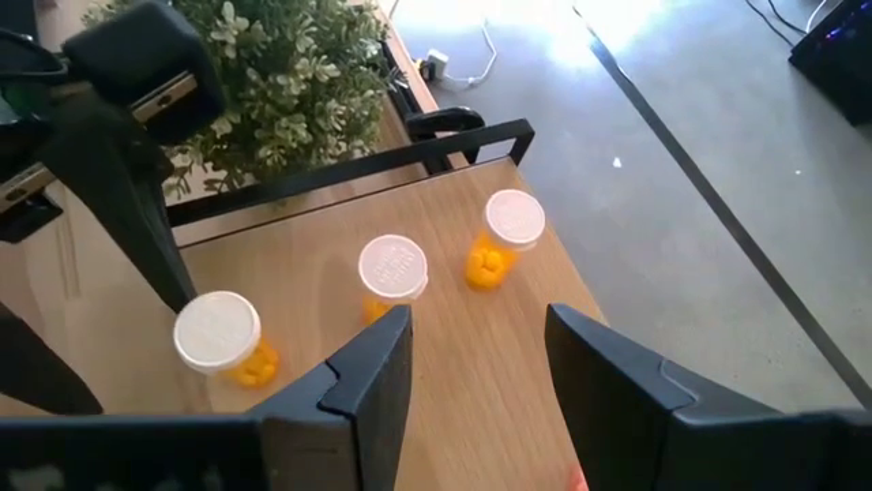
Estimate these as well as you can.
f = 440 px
In the hand cam, gripper up or down to aim squarely at the white cap at x=215, y=333?
Down.
vertical offset of the black frame rail at x=255, y=195 from the tool axis in the tool frame?
0.6 centimeters up.
Tell me the along-axis distance from the gripper's tips to the white cap at x=215, y=333.
3.1 centimeters.
how far is the orange bottle at x=512, y=231 off the gripper centerline, left or right?
1.7 centimeters right.
Along the tool's pointing axis, how far past the tip is the orange bottle at x=512, y=231?
7.8 centimeters.
